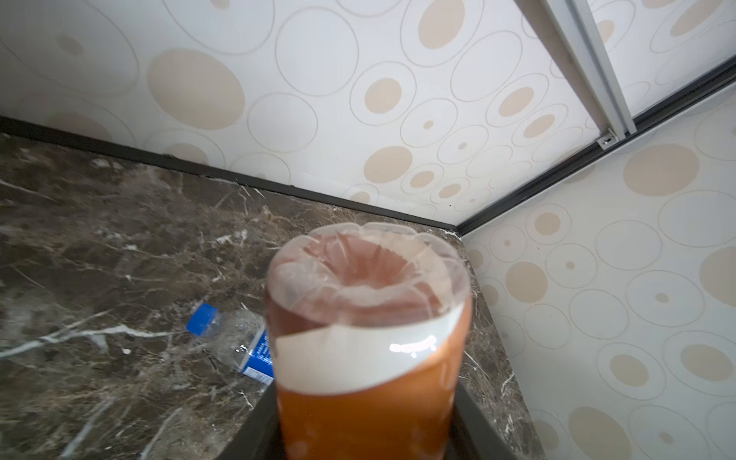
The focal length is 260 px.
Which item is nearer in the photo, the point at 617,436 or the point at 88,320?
the point at 88,320

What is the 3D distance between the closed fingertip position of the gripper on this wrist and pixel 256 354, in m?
0.222

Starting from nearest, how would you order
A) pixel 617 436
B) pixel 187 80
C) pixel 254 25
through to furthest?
pixel 254 25, pixel 187 80, pixel 617 436

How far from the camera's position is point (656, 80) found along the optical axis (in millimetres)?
476

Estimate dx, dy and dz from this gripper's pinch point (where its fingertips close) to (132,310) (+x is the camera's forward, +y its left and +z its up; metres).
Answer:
(0.176, 0.244, -0.028)

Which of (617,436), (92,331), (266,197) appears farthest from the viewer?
(617,436)

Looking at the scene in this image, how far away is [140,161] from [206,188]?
0.268ft

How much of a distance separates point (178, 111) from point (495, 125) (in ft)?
1.726

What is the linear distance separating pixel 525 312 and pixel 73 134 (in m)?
0.947

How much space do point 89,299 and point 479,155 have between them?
0.651 meters

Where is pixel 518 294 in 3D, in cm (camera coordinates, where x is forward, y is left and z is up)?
(72.0, -43.0, -16.8)

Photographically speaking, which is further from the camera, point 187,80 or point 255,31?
point 187,80

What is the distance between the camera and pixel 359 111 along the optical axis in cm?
40.7

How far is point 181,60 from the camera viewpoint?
0.965ft

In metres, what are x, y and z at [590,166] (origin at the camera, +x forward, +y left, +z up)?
(0.626, -0.550, 0.146)

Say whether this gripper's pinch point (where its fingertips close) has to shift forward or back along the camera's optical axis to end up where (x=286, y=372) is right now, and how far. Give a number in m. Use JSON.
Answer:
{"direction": "back", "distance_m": 0.032}

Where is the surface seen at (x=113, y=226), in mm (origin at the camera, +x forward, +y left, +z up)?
(291, 286, 4)

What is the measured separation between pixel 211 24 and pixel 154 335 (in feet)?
1.029

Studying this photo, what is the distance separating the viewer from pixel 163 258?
0.306 meters

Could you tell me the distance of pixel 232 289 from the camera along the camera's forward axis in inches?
13.26

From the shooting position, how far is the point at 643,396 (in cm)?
52.3

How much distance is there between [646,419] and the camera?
1.696 ft

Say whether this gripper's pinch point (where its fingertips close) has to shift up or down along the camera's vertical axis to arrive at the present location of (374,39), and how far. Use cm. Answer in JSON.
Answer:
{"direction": "up", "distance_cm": 27.3}

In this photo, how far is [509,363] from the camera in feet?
2.129

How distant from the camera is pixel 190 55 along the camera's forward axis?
292 millimetres

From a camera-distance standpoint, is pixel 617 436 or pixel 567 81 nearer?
pixel 567 81

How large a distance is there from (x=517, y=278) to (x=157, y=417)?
0.793 meters
